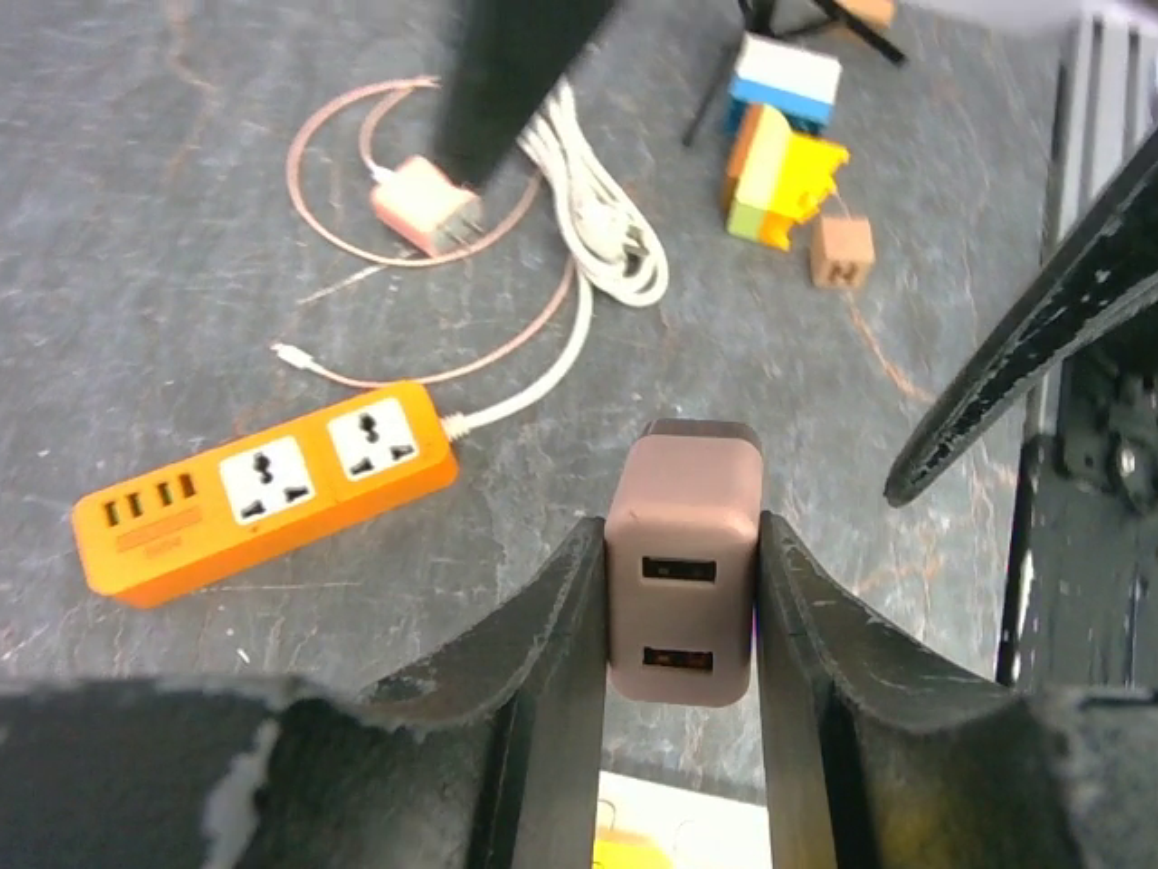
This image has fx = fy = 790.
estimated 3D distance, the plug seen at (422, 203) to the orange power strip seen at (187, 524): 20.5 cm
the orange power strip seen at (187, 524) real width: 5.6 cm
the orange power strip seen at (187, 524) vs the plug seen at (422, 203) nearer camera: The orange power strip
